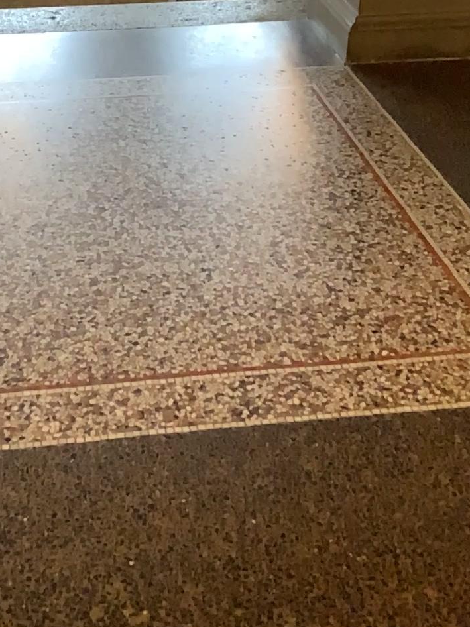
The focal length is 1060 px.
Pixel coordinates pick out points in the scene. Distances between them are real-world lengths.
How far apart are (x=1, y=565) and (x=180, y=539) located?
1.05ft

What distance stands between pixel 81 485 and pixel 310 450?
1.51 feet

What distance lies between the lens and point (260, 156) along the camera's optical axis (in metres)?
3.28

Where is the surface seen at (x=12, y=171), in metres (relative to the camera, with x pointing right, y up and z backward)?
(-0.67, 0.42, -3.12)

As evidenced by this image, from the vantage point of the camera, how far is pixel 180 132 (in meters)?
3.40

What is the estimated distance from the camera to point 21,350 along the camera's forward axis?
2.39 m

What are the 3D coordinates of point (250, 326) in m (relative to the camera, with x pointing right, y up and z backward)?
(0.04, -0.03, -2.52)

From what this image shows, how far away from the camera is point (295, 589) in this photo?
1877 millimetres

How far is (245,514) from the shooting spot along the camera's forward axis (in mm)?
2015

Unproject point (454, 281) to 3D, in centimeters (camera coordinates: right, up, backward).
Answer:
(55, 8, -273)

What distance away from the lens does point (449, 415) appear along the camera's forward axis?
2288 millimetres

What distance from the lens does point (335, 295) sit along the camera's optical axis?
265 cm

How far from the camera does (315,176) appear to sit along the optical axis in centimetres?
318

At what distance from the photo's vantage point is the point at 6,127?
11.1ft
